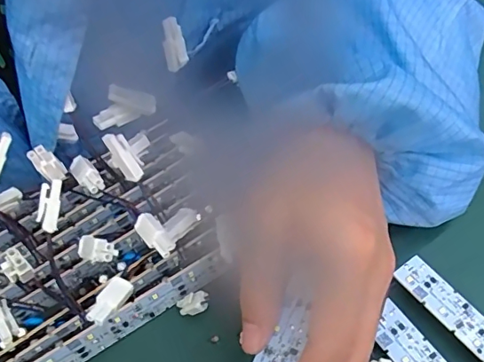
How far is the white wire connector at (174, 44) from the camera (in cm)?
26.7
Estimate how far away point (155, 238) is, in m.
0.236
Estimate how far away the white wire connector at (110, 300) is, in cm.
22.5
